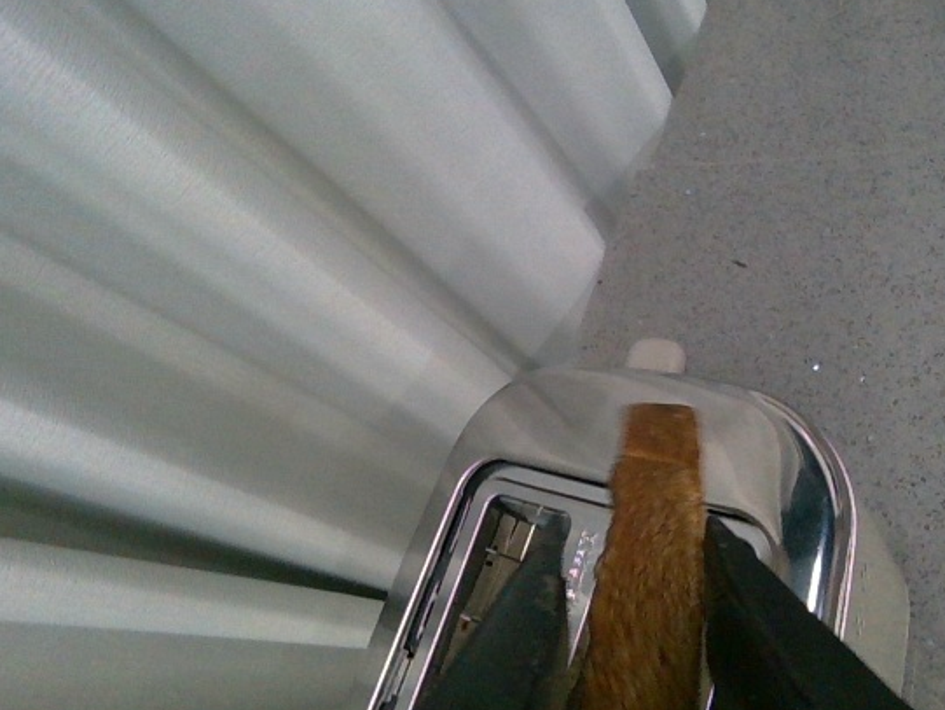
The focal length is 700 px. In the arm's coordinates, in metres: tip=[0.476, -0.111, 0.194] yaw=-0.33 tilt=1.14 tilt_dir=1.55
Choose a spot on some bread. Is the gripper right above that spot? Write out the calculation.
Bread: at (645, 598)
Spot straight below the gripper: (614, 533)
Gap right in the image ≈ 0.007 m
Gap up in the image ≈ -0.010 m
Image right, in the arm's axes = (cos(yaw), sin(yaw)) = (cos(-0.33), sin(-0.33)) = (0.946, -0.324)
Image up, in the arm's axes = (-sin(yaw), cos(yaw)) = (0.324, 0.946)
Move = gap right × image right + gap up × image up = 0.007 × (0.946, -0.324) + (-0.010) × (0.324, 0.946) = (0.003, -0.012) m
New position = tip + move = (0.476, -0.111) + (0.003, -0.012) = (0.479, -0.123) m
Length of the move = √(0.003² + (-0.012)²) = 0.012 m
Lined up (within 0.02 m)? 0.012 < 0.02, so yes
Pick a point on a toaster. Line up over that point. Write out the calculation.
Toaster: at (795, 494)
Spot straight below the gripper: (614, 533)
Gap right in the image ≈ 0.001 m
Gap up in the image ≈ 0.040 m
Image right, in the arm's axes = (cos(yaw), sin(yaw)) = (cos(-0.33), sin(-0.33)) = (0.946, -0.324)
Image up, in the arm's axes = (-sin(yaw), cos(yaw)) = (0.324, 0.946)
Move = gap right × image right + gap up × image up = 0.001 × (0.946, -0.324) + 0.040 × (0.324, 0.946) = (0.014, 0.038) m
New position = tip + move = (0.476, -0.111) + (0.014, 0.038) = (0.490, -0.073) m
Length of the move = √(0.014² + 0.038²) = 0.040 m
Lined up before moving (within 0.02 m)? 0.040 ≥ 0.02, so no
